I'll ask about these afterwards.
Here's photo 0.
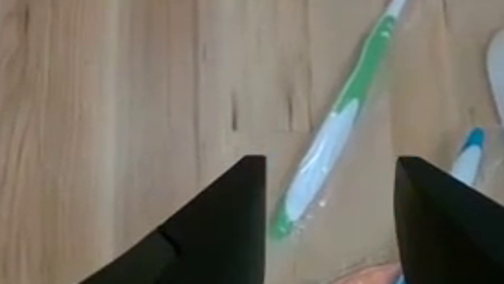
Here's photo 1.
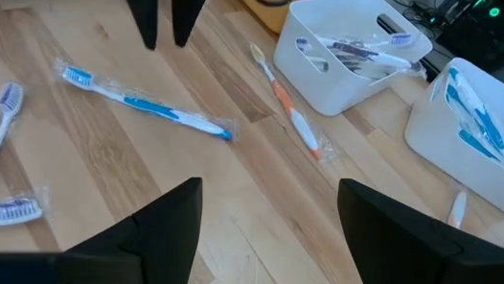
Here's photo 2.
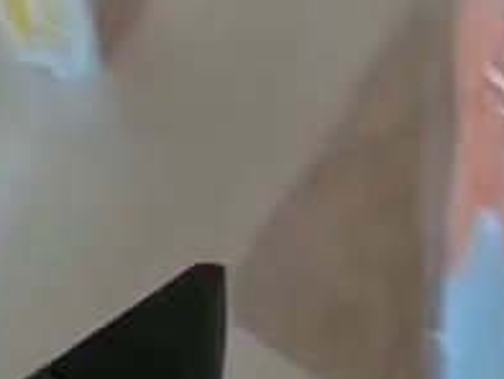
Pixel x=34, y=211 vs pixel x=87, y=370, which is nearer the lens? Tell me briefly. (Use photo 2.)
Going with pixel x=87, y=370.

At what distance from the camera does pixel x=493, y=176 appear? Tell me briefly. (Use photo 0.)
Approximately 31.2 cm.

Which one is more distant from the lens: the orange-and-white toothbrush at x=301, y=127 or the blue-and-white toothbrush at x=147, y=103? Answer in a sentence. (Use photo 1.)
The orange-and-white toothbrush is farther.

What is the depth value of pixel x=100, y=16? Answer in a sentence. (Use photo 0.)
It's about 23.4 cm away.

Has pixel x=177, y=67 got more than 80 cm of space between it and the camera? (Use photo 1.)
no

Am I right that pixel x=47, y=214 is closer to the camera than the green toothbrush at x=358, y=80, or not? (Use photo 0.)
yes

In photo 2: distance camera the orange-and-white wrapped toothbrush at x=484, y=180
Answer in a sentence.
The orange-and-white wrapped toothbrush at x=484, y=180 sits about 14.9 cm away.

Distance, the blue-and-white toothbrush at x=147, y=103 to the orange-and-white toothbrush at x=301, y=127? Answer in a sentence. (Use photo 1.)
I'd say 17.9 cm.

